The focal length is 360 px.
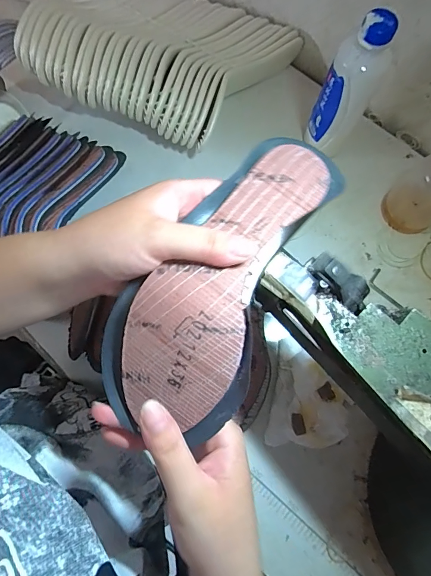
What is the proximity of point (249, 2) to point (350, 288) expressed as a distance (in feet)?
1.52

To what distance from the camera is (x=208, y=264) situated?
0.23 meters

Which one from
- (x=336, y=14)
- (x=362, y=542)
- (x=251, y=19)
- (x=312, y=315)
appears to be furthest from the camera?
(x=251, y=19)

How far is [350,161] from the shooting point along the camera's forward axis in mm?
486

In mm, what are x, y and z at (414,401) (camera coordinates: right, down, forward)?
(129, 74, 237)

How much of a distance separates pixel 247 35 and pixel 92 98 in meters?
0.22

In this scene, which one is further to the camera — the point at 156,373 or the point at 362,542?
the point at 362,542

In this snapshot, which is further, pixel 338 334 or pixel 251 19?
pixel 251 19

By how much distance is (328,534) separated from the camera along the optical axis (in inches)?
14.85

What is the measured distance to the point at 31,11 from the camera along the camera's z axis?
18.00 inches

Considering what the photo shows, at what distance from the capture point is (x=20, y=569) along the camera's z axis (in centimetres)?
19.7

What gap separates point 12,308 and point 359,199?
0.42 metres

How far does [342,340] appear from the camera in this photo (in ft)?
0.81

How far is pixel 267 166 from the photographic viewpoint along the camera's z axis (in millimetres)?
257

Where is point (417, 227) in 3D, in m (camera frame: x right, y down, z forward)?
(0.248, -0.074, 0.447)

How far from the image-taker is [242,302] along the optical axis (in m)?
0.22

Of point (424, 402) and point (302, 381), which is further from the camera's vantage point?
point (302, 381)

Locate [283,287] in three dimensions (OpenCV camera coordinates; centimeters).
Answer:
(4.8, -0.1, 25.8)

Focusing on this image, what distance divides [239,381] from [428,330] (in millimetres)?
138

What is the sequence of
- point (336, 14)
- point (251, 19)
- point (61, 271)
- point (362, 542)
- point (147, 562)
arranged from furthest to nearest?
point (251, 19)
point (336, 14)
point (362, 542)
point (147, 562)
point (61, 271)

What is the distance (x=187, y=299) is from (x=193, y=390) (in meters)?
0.06

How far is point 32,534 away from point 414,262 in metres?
0.46

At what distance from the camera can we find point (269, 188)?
25.2cm
